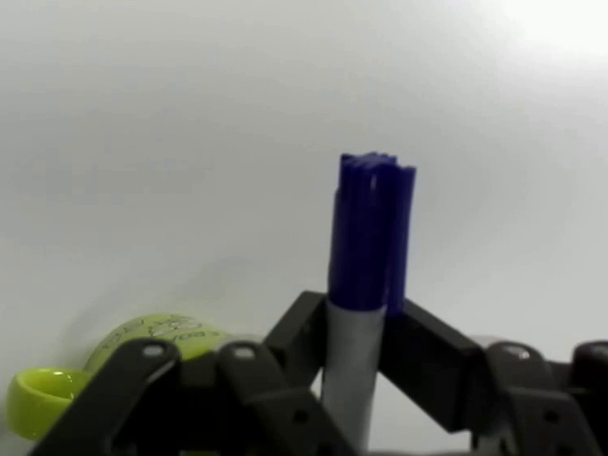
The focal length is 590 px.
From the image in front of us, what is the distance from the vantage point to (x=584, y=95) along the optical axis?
46.0cm

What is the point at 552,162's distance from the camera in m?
0.446

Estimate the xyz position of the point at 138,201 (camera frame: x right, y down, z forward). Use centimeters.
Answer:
(-8.6, -1.4, 30.1)

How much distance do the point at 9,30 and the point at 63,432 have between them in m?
0.239

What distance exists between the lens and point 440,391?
113mm

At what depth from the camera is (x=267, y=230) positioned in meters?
0.338

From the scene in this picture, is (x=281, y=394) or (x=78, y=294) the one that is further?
(x=78, y=294)

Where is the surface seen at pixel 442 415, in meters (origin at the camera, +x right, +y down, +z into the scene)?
(0.025, 0.035, 0.112)

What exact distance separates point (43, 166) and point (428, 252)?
0.241 meters

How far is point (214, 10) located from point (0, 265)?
173mm

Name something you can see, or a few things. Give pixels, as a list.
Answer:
- mug (155, 331)

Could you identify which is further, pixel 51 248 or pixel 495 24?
pixel 495 24

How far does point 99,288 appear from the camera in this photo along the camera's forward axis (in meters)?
0.291

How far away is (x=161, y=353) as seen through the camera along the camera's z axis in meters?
0.118

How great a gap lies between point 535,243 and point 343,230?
33.2 cm

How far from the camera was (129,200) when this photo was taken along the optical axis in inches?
11.75

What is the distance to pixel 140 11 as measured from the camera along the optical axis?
30.1 centimetres

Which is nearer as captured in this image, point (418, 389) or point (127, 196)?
point (418, 389)
